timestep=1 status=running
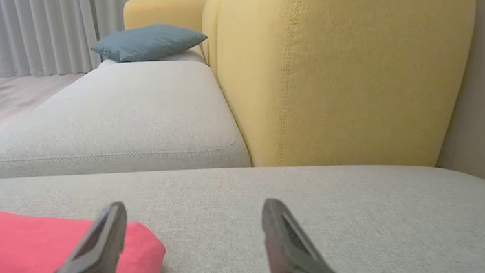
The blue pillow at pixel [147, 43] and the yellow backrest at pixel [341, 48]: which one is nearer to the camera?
the yellow backrest
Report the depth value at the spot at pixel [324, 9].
52.6 centimeters
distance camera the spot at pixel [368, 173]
48.6 centimeters
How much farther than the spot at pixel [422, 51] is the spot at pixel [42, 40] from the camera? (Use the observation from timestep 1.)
286.4 centimeters
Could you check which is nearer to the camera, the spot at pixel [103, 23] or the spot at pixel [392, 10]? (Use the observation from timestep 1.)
the spot at pixel [392, 10]
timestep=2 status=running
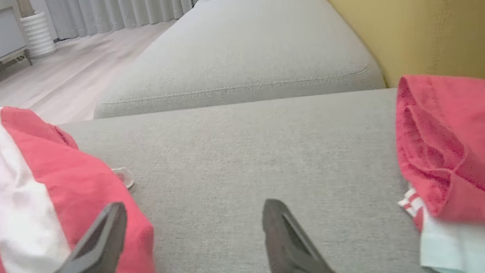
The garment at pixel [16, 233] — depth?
15.9 centimeters
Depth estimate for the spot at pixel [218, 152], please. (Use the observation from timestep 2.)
31.2 centimeters
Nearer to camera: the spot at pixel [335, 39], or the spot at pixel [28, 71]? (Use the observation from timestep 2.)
the spot at pixel [335, 39]
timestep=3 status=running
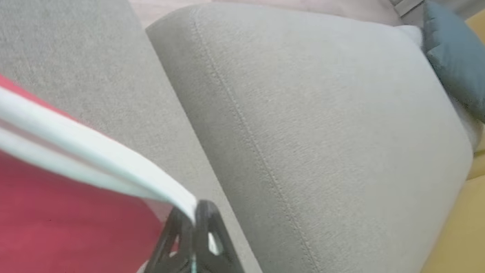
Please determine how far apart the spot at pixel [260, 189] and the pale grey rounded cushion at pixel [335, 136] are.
15.8 centimeters
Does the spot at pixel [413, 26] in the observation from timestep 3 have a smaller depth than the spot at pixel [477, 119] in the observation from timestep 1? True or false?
false
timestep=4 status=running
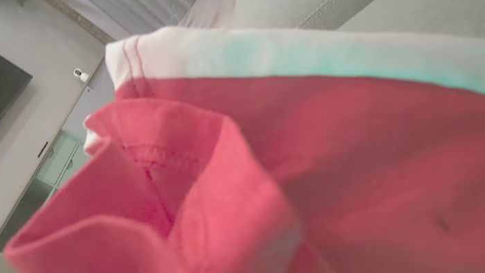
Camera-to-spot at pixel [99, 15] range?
371.9 centimeters
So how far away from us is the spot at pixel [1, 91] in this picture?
240.8 centimeters
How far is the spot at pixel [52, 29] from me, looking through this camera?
311.9 centimeters
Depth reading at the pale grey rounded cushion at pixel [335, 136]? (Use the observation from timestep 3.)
53.2 centimeters
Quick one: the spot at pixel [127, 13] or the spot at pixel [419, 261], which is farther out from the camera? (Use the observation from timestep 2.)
the spot at pixel [127, 13]
